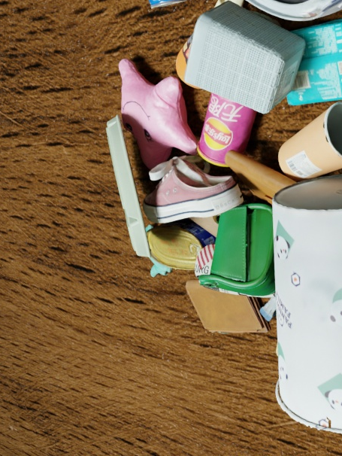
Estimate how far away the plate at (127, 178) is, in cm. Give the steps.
Opposite edges: (111, 118), (142, 257)
Physical span ≈ 22.2 cm
Span in the image = √((142 − 111)² + (257 − 118)²) = 142 px
Focal length ≈ 690 px
Distance = focal length × physical span / span in the image = 690 × 22.2 / 142 = 107.9 cm
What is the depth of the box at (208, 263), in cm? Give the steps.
Opposite edges: (196, 254), (272, 295)
Physical span ≈ 13.0 cm
Span in the image = √((272 − 196)² + (295 − 254)²) = 86 px
Distance = focal length × physical span / span in the image = 690 × 13.0 / 86 = 104.3 cm
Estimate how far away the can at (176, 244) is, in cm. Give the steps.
Opposite edges: (147, 240), (215, 240)
Physical span ≈ 11.3 cm
Span in the image = 215 − 147 = 68 px
Distance = focal length × physical span / span in the image = 690 × 11.3 / 68 = 114.7 cm
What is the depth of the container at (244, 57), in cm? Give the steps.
Opposite edges: (191, 35), (295, 78)
Physical span ≈ 13.3 cm
Span in the image = √((295 − 191)² + (78 − 35)²) = 113 px
Distance = focal length × physical span / span in the image = 690 × 13.3 / 113 = 81.2 cm
